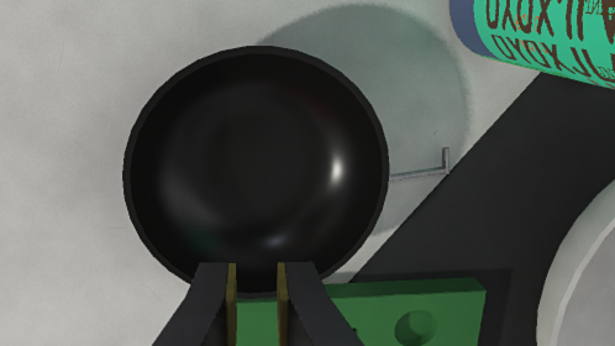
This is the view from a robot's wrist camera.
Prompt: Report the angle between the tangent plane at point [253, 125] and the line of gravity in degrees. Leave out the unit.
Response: 90

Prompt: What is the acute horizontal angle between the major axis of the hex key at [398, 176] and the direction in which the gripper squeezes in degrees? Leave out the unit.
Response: 7

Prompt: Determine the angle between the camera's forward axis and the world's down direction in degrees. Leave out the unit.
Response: 21

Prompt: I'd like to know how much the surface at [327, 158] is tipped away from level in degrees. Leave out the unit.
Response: 27

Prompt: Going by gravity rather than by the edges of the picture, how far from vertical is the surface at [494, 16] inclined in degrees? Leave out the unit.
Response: 0

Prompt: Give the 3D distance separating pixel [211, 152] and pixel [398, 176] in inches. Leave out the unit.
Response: 3.5

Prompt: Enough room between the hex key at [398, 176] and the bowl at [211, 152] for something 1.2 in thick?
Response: No.

